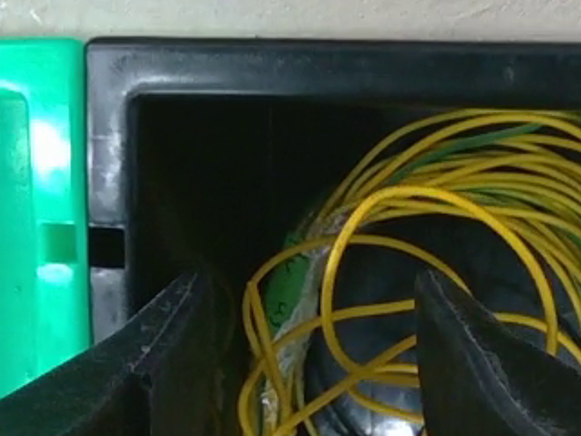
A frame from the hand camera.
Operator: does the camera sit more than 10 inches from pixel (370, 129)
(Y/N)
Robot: N
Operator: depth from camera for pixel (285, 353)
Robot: approx. 0.191 meters
